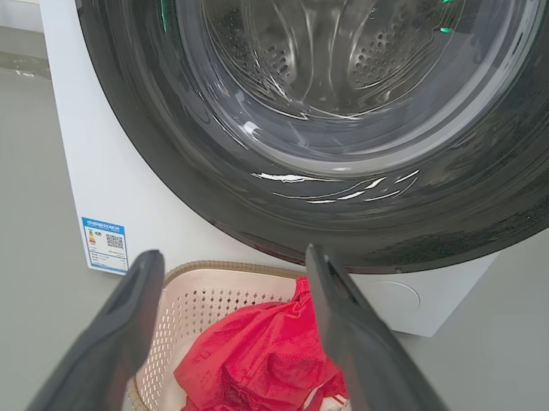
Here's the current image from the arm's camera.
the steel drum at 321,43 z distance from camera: 36.8 cm.
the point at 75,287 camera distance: 56.1 cm.
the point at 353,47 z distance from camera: 36.6 cm.
